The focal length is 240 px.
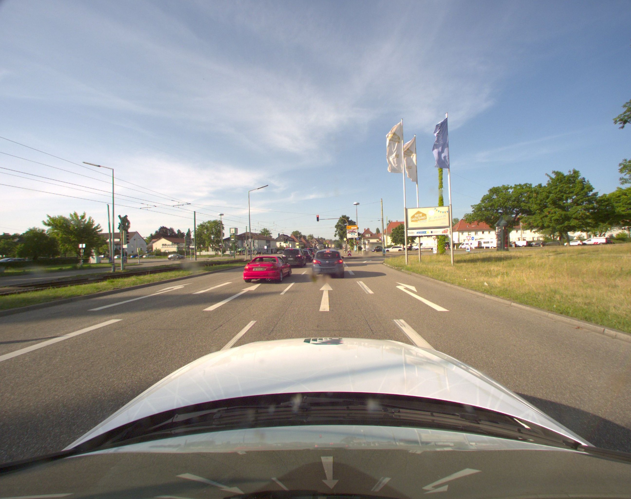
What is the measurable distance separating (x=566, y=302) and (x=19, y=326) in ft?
40.8

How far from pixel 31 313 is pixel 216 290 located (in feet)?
14.7

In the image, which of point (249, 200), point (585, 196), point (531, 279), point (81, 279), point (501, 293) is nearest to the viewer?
point (501, 293)

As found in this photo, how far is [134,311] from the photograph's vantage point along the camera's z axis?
5920mm

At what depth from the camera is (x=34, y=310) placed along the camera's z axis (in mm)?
6158

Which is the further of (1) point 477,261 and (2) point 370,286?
(1) point 477,261

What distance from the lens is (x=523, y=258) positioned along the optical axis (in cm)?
1914

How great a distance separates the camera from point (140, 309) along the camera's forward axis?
6192 mm

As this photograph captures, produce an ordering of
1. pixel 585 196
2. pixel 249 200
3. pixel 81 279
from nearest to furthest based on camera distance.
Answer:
pixel 81 279
pixel 249 200
pixel 585 196

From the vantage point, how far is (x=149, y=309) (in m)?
6.16

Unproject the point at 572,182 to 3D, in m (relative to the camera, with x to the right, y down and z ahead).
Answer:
(35.51, -9.05, 33.15)

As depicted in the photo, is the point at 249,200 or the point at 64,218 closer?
the point at 249,200

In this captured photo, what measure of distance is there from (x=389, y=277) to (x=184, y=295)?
908 centimetres

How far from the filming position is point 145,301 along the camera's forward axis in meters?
7.16

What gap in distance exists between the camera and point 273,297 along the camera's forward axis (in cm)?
749

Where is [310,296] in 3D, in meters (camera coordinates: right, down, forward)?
(-0.32, 1.54, 7.64)

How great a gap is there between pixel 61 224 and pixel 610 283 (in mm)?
70261

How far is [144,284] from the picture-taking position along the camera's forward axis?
32.8ft

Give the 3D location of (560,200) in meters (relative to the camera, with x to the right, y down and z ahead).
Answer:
(36.50, -7.15, 35.83)

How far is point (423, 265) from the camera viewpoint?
17.1 metres

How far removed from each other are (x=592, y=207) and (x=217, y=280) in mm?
48692

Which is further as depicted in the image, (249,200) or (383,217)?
(383,217)

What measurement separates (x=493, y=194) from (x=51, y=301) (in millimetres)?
63893
